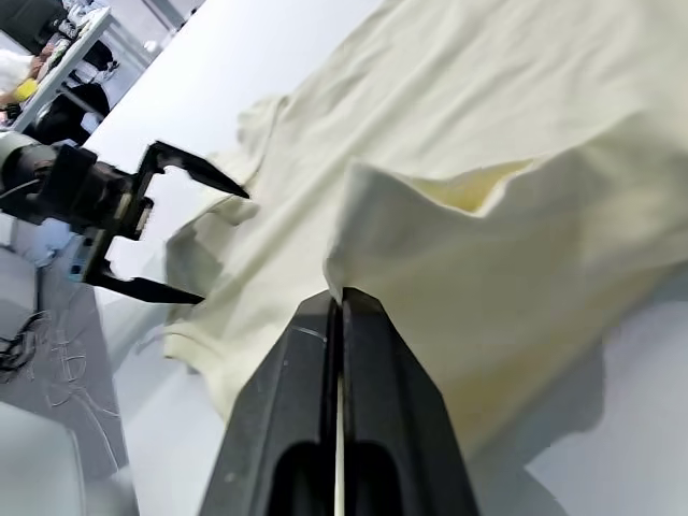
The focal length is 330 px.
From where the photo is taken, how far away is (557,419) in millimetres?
119

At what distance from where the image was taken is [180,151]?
248 mm

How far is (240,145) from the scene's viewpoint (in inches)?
12.98

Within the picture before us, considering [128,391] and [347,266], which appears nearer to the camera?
[347,266]

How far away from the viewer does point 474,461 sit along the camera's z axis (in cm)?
12.5

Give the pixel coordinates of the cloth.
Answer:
[453,237]

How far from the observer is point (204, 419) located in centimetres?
20.1

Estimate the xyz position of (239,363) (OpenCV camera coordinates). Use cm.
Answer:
(-6.6, 5.6, 20.6)

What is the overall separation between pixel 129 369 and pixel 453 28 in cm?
36.1

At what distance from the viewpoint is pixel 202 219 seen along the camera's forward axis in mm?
287

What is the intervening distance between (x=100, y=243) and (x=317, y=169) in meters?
0.16

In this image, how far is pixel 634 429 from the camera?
108mm

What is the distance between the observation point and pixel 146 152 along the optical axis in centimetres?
24.9

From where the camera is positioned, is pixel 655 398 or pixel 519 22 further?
pixel 519 22

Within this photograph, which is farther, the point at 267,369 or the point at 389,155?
the point at 389,155

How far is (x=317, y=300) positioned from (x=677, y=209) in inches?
5.43

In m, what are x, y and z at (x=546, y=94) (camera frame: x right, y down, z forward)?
(0.110, -0.099, 0.178)

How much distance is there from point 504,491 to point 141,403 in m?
0.24
